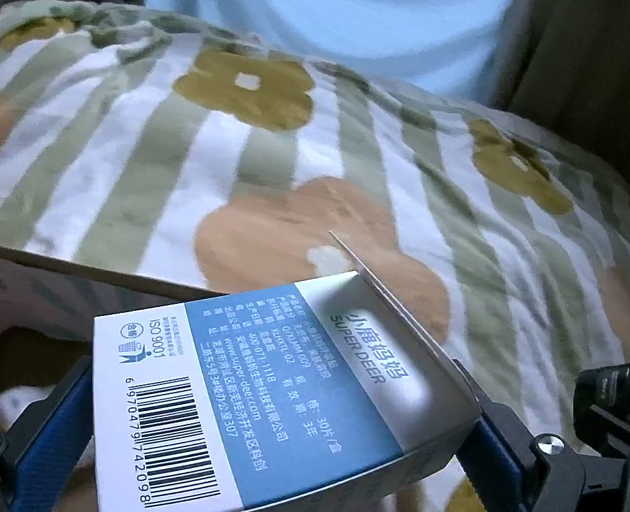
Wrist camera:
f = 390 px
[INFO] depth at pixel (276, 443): 7.7 cm
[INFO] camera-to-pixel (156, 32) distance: 67.6 cm
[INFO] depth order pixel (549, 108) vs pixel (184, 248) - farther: pixel (549, 108)
